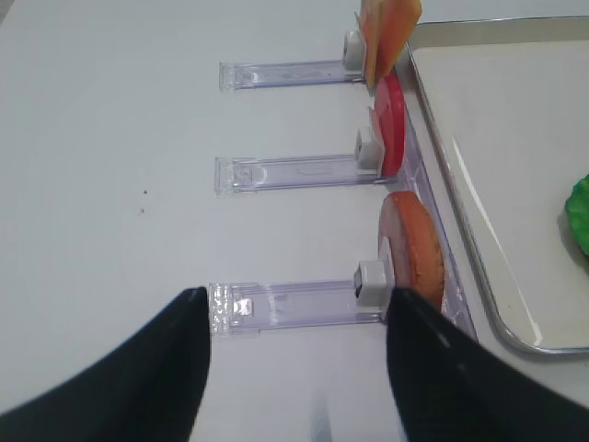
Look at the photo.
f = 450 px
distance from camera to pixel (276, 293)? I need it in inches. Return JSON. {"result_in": 13.3}
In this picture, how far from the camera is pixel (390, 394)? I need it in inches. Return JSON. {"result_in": 11.6}
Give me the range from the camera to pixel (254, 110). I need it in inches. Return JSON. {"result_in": 18.0}
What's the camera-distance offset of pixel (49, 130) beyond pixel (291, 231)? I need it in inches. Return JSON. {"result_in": 2.9}
